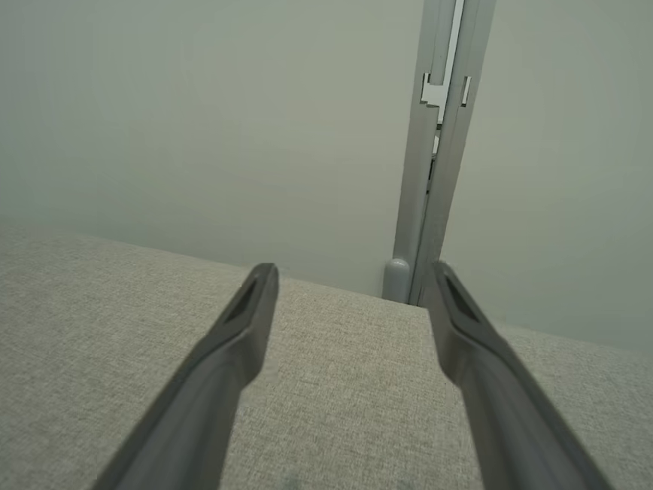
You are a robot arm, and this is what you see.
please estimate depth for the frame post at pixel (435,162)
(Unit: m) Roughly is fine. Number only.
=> 0.46
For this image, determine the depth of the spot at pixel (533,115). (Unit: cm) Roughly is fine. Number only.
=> 40
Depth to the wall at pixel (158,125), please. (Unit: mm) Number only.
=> 532
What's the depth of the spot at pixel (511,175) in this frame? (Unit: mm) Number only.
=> 439
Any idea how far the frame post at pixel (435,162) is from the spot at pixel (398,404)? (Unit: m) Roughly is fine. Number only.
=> 0.35
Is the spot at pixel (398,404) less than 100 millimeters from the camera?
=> Nope.
